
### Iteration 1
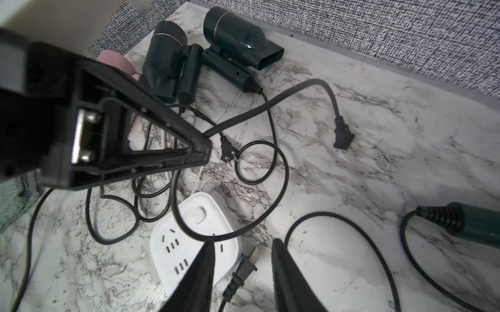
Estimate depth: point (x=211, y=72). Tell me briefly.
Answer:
Estimated at 0.367 metres.
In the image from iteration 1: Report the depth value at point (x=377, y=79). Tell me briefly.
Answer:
About 0.288 metres from the camera.
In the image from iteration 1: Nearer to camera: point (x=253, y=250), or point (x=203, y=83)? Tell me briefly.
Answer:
Closer: point (x=253, y=250)

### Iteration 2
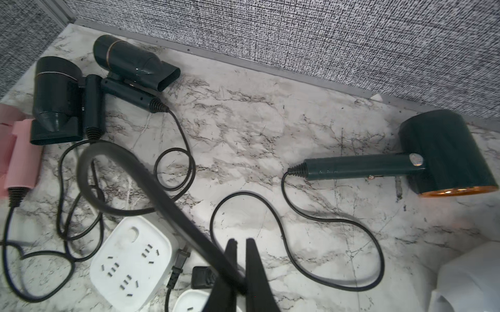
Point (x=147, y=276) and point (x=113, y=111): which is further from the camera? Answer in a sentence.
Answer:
That's point (x=113, y=111).
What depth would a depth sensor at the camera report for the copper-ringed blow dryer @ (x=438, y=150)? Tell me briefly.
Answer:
Roughly 0.257 metres from the viewpoint.

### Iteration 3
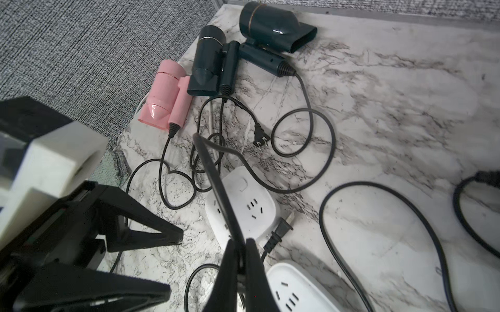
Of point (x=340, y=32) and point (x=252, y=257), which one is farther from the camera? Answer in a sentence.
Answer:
The farther one is point (x=340, y=32).
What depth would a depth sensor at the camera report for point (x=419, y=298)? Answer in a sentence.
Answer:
The camera is 0.171 metres from point (x=419, y=298).
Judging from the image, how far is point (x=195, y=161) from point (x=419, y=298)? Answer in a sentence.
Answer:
I'd say 0.350 metres.

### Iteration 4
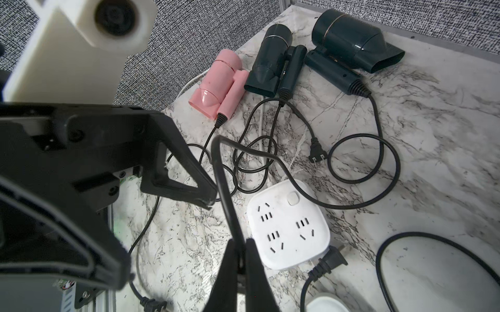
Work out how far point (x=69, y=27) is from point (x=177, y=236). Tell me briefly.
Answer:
Approximately 0.322 metres.
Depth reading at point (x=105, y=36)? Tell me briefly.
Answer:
Roughly 0.077 metres.
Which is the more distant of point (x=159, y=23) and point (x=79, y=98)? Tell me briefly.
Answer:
Probably point (x=159, y=23).
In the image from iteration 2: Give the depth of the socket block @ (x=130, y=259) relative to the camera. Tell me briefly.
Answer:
Depth: 0.246 metres.
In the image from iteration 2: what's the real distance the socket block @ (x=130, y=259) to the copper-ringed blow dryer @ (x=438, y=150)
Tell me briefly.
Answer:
About 0.469 metres, straight-line.
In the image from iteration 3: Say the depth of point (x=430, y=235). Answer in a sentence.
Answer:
It's roughly 0.184 metres from the lens.
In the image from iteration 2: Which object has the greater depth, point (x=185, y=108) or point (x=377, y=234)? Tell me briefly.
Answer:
Farther: point (x=185, y=108)
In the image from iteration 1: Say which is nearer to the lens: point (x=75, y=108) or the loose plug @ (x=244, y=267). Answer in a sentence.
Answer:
I'd say point (x=75, y=108).
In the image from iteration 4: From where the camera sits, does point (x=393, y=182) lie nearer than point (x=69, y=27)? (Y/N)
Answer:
N
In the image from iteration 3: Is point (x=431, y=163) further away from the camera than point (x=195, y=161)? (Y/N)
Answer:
N
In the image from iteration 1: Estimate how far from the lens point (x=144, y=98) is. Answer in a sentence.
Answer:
Its depth is about 0.095 metres.
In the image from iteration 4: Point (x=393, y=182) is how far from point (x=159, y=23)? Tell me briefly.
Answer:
Around 0.613 metres, point to point.
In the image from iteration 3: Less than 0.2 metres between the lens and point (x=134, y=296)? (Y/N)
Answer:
Y
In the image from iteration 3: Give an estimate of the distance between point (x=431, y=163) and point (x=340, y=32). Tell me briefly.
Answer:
0.254 metres
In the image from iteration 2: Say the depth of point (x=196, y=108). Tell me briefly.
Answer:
0.361 metres.
